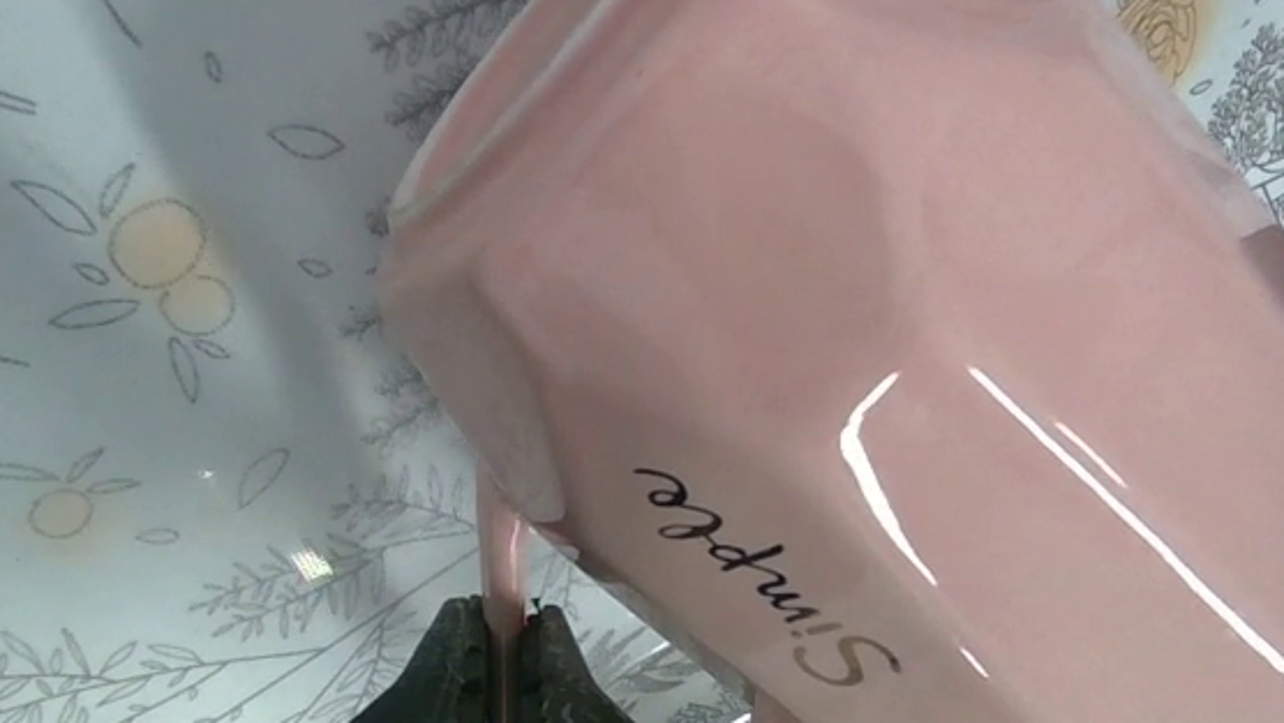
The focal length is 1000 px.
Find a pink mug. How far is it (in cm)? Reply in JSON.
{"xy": [920, 393], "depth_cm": 8.1}
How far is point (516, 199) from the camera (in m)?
0.082
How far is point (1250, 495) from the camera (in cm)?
9.0
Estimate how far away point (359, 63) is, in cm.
13.3
